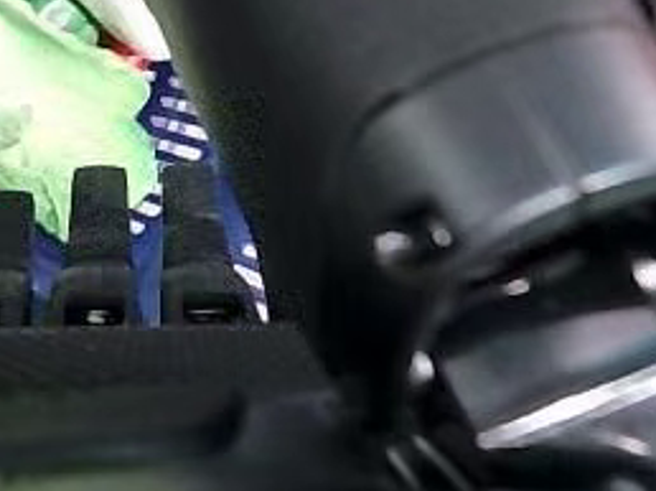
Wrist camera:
Tell which is farther away: the spot at pixel [164, 128] or the spot at pixel [466, 141].
1. the spot at pixel [164, 128]
2. the spot at pixel [466, 141]
Answer: 1
Tell which is farther away: the spot at pixel [87, 309] or the spot at pixel [580, 133].
1. the spot at pixel [87, 309]
2. the spot at pixel [580, 133]
Answer: 1
What's the distance to the spot at pixel [545, 385] from the camera position?
1. 23.1cm
2. 11.9cm
3. 44.7cm
4. 6.1cm
Answer: 4
Measure how far the spot at pixel [466, 141] and the spot at pixel [164, 128] are from each other.
1. 38.8cm
2. 97.4cm
3. 61.5cm
4. 154.4cm
Answer: 1
How far off is the spot at pixel [352, 207] from whoever took this picture?
1. 3.4cm
2. 5.5cm
3. 9.1cm
Answer: 2
The spot at pixel [507, 456] — depth?
1. 4.3cm
2. 8.7cm
3. 6.1cm
4. 12.4cm
Answer: 3
